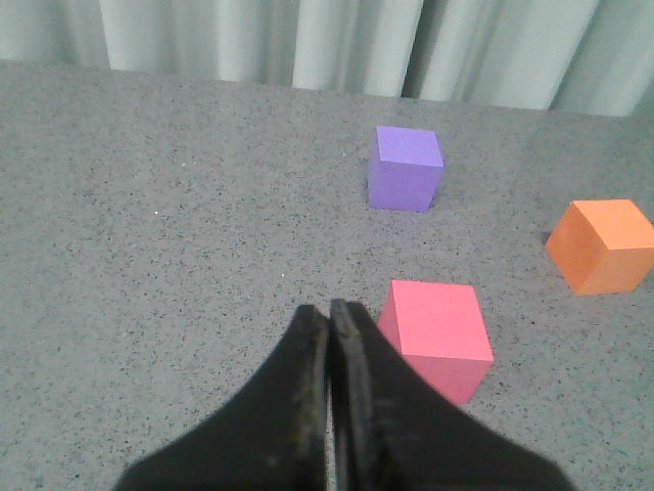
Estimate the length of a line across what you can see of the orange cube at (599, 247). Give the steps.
True span: about 8.2 cm
Edges: (599, 199), (599, 293)
Span in pixels = 293 - 199 = 94 px
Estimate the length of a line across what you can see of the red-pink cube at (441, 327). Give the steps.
True span: about 8.3 cm
Edges: (395, 280), (486, 372)
Span in pixels = sqrt((486 - 395)^2 + (372 - 280)^2) = 129 px
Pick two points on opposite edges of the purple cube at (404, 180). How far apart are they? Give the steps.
True span: about 7.9 cm
Edges: (402, 208), (409, 129)
Span in pixels = sqrt((409 - 402)^2 + (208 - 129)^2) = 79 px
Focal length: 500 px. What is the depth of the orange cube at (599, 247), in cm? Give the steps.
Distance = focal length * true span / span in pixels = 500 * 8.2 / 94 = 43.6 cm
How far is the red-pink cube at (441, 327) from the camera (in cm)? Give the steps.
Distance = focal length * true span / span in pixels = 500 * 8.3 / 129 = 32.2 cm
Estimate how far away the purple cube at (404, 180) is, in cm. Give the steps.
Distance = focal length * true span / span in pixels = 500 * 7.9 / 79 = 50.0 cm
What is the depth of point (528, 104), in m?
0.70
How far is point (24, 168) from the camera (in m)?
0.48
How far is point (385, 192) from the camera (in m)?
0.49
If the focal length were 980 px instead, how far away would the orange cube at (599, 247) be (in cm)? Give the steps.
Distance = focal length * true span / span in pixels = 980 * 8.2 / 94 = 85.5 cm
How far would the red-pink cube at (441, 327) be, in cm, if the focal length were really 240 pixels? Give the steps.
Distance = focal length * true span / span in pixels = 240 * 8.3 / 129 = 15.4 cm
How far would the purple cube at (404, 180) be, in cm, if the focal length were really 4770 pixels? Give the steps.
Distance = focal length * true span / span in pixels = 4770 * 7.9 / 79 = 477.0 cm
